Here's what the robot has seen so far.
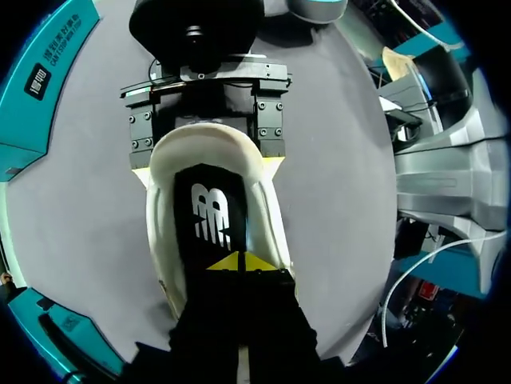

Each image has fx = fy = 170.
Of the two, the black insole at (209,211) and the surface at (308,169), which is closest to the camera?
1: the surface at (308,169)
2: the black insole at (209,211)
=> 2
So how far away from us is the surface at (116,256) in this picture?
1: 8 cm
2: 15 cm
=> 2
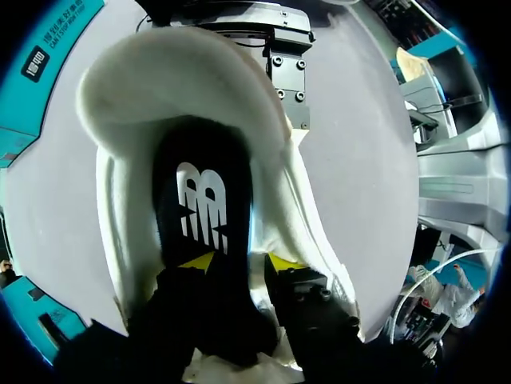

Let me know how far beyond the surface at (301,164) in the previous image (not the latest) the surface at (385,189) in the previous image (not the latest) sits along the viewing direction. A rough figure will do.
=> 4 cm.
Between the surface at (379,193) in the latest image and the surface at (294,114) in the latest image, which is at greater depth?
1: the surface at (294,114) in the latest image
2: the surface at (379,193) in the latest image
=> 2
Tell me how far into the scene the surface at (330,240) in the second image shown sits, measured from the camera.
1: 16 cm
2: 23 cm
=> 1
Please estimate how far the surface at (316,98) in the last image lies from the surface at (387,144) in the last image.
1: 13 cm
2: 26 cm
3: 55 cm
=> 1
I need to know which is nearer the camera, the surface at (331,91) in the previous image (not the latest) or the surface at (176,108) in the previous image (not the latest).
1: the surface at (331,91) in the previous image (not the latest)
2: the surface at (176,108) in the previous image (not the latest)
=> 2
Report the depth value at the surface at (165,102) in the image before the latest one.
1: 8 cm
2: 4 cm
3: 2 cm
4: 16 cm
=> 4
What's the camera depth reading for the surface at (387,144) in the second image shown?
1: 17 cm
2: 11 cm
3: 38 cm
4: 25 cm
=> 1
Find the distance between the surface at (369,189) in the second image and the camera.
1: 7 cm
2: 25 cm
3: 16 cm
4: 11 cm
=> 3
